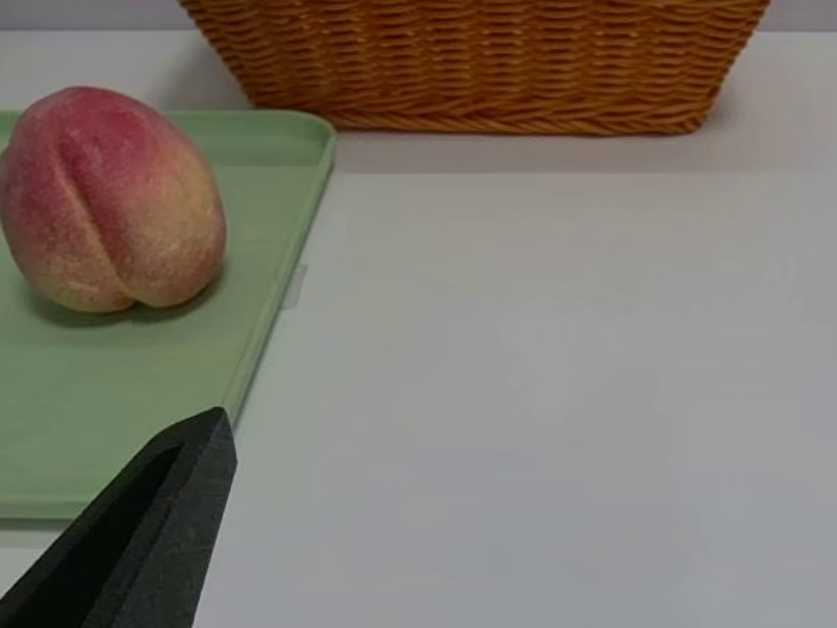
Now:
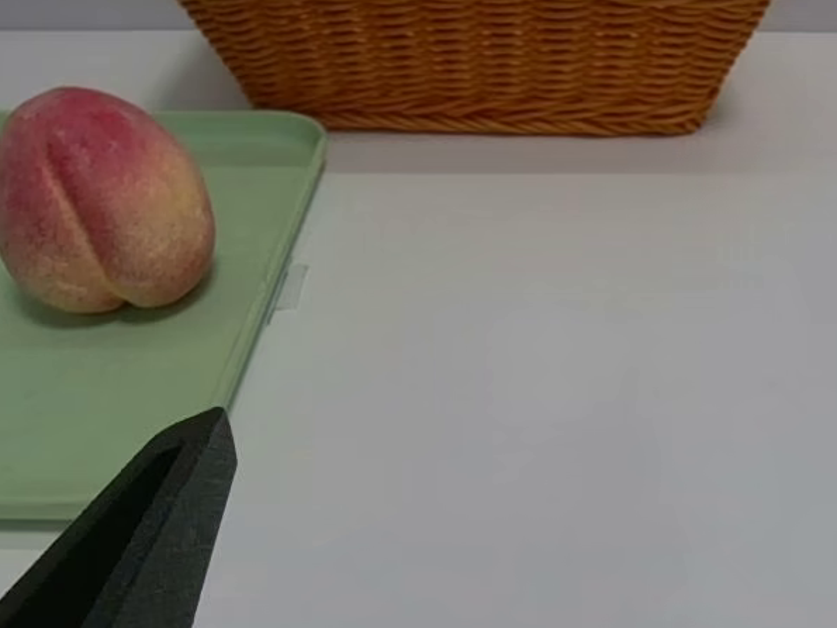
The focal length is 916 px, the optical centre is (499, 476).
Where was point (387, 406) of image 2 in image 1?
[394, 405]
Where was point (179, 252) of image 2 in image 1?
[190, 252]
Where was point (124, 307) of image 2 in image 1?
[135, 307]
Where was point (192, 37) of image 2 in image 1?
[192, 37]
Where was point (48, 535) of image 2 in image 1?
[50, 535]
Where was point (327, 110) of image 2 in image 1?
[327, 110]
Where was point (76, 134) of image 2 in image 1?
[89, 133]
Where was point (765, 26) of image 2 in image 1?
[765, 25]
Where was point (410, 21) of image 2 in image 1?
[413, 22]
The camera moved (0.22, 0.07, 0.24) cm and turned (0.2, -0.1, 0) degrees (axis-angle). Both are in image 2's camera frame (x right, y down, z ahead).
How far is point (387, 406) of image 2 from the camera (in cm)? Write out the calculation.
In image 1: (394, 405)
Lens distortion: small
Without the rotation = (394, 405) rotated by (-0.2, 0.1, 0) degrees = (396, 408)
Parallax in x = 396 - 387 = 9 px, too small to triangulate
Depth: about 29.6 cm
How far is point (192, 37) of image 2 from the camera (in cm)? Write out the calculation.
In image 1: (192, 37)
Lens distortion: small
Without the rotation = (192, 37) rotated by (-0.2, 0.1, 0) degrees = (194, 41)
Parallax in y = 41 - 37 = 4 px, too small to triangulate
Depth: about 56.1 cm
